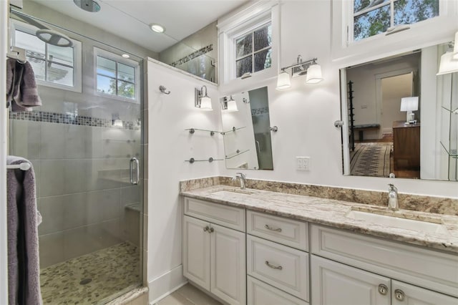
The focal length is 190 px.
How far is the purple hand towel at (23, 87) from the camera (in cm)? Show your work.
Edges: (16, 59), (18, 111)
Actual span ≈ 18.1 cm
Span in pixels = √((18 - 16)² + (111 - 59)²) = 52 px
Distance from the camera = focal length · actual span / span in pixels = 190 · 18.1 / 52 = 66.1 cm
